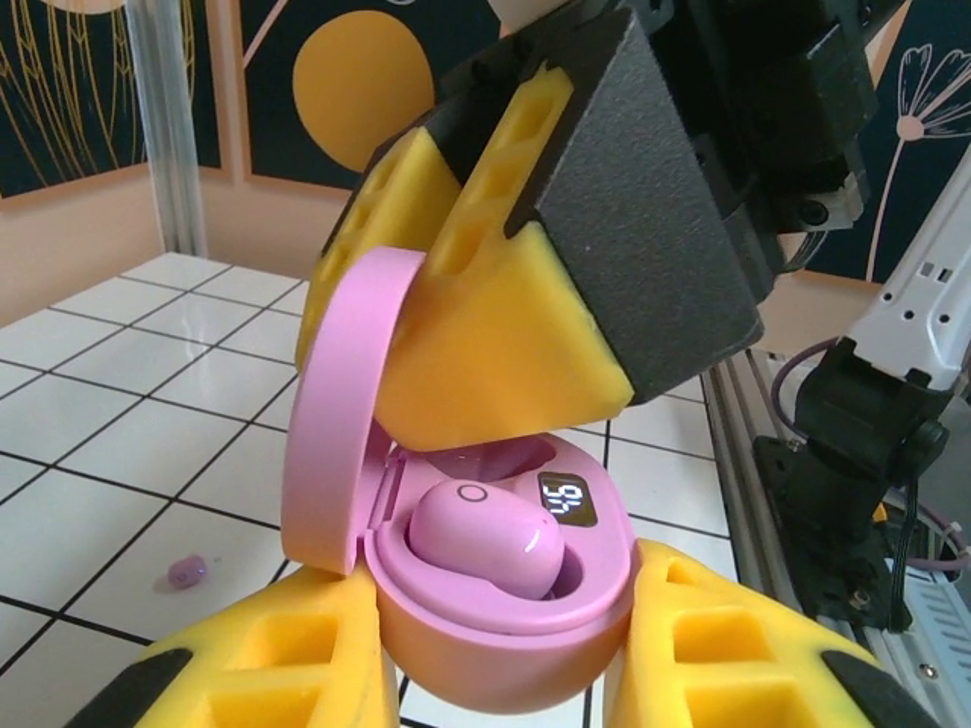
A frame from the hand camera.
Query: Please state where the earbud is relative to the camera as three numbers (x, y, z) in millimeters, using axes x right, y down, z forward.
Result: (-1, 21, 76)
